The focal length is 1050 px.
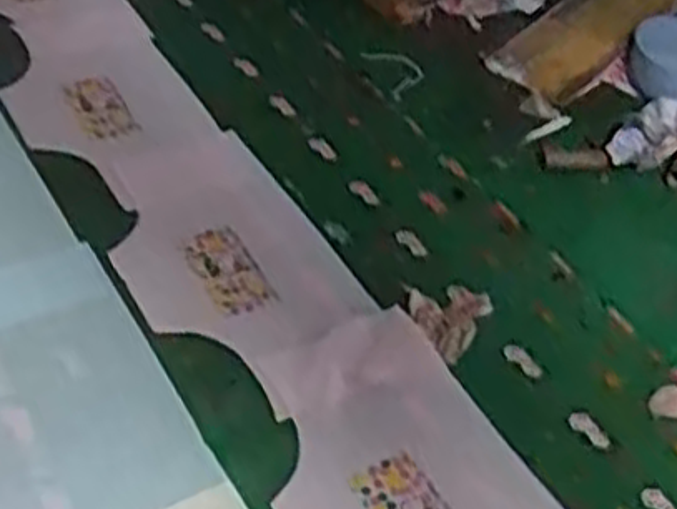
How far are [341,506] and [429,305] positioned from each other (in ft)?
0.651

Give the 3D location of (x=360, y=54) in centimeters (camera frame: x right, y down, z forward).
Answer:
(2.3, -21.8, 113.5)

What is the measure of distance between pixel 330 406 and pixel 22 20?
624mm

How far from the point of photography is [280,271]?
2.839 ft

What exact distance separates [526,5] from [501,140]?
0.254 m

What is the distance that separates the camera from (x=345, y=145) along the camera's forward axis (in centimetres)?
102.4

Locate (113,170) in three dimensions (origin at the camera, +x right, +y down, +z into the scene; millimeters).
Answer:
(-202, -76, 957)

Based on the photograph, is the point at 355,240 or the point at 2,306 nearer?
the point at 2,306

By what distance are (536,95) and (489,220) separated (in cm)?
17.6

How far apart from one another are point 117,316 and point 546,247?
1.248 feet

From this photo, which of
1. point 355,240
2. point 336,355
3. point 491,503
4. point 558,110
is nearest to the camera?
point 491,503

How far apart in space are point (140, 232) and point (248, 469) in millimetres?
256

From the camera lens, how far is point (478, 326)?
2.704 feet

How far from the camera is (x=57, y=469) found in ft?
2.334

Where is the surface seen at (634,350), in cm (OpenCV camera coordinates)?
(23.6, 7.6, 83.4)

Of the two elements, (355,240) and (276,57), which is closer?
(355,240)

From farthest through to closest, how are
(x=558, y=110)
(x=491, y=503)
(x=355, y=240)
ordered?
(x=558, y=110), (x=355, y=240), (x=491, y=503)

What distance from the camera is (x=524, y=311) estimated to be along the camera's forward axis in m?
0.866

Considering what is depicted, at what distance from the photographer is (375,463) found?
28.64 inches

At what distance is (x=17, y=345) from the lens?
0.788m

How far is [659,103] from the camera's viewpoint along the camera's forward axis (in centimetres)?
104.0

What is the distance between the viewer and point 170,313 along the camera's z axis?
2.671ft

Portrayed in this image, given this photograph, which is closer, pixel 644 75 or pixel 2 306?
pixel 2 306
